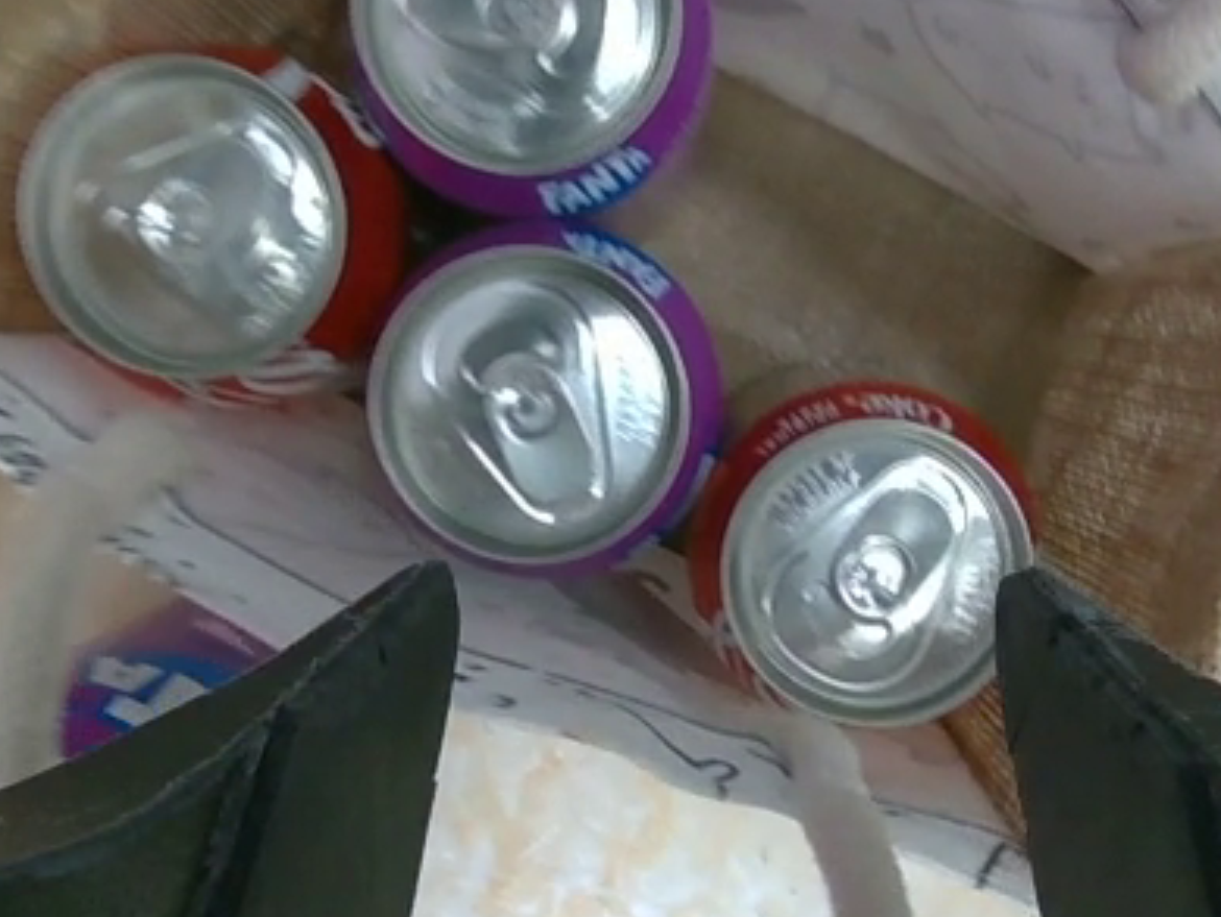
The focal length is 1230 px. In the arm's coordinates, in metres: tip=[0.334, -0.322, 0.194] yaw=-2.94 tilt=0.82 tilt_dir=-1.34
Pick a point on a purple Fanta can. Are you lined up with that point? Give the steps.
Purple Fanta can: pixel (173, 655)
Going straight down, the gripper lands at: (742, 540)
Offset right in the picture: about -0.122 m
Offset up in the picture: about -0.030 m
Picture right, in the arm's axes = (cos(yaw), sin(yaw)) = (cos(-2.94), sin(-2.94)) = (-0.980, -0.200)
Picture up, in the arm's axes = (-sin(yaw), cos(yaw)) = (0.200, -0.980)
Move = offset right * picture right + offset up * picture up = -0.122 * (-0.980, -0.200) + (-0.030) * (0.200, -0.980) = (0.114, 0.054) m
Goal = tip + move = (0.334, -0.322) + (0.114, 0.054) = (0.448, -0.268) m
Distance to move = sqrt(0.114^2 + 0.054^2) = 0.126 m
Lined up (within 0.02 m)? 0.126 >= 0.02, so no
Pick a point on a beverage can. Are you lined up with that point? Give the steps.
Beverage can: pixel (862, 524)
Going straight down, the gripper lands at: (742, 540)
Offset right in the picture: about 0.021 m
Offset up in the picture: about 0.003 m
Picture right, in the arm's axes = (cos(yaw), sin(yaw)) = (cos(-2.94), sin(-2.94)) = (-0.980, -0.200)
Picture up, in the arm's axes = (-sin(yaw), cos(yaw)) = (0.200, -0.980)
Move = offset right * picture right + offset up * picture up = 0.021 * (-0.980, -0.200) + 0.003 * (0.200, -0.980) = (-0.020, -0.007) m
Goal = tip + move = (0.334, -0.322) + (-0.020, -0.007) = (0.314, -0.329) m
Distance to move = sqrt((-0.020)^2 + (-0.007)^2) = 0.021 m
Lined up (within 0.02 m)? 0.021 >= 0.02, so no
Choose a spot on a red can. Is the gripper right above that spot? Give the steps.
Red can: pixel (208, 195)
Going straight down, the gripper lands at: (742, 540)
Offset right in the picture: about -0.088 m
Offset up in the picture: about 0.058 m
Picture right, in the arm's axes = (cos(yaw), sin(yaw)) = (cos(-2.94), sin(-2.94)) = (-0.980, -0.200)
Picture up, in the arm's axes = (-sin(yaw), cos(yaw)) = (0.200, -0.980)
Move = offset right * picture right + offset up * picture up = -0.088 * (-0.980, -0.200) + 0.058 * (0.200, -0.980) = (0.098, -0.039) m
Goal = tip + move = (0.334, -0.322) + (0.098, -0.039) = (0.432, -0.361) m
Distance to move = sqrt(0.098^2 + (-0.039)^2) = 0.105 m
Lined up (within 0.02 m)? 0.105 >= 0.02, so no
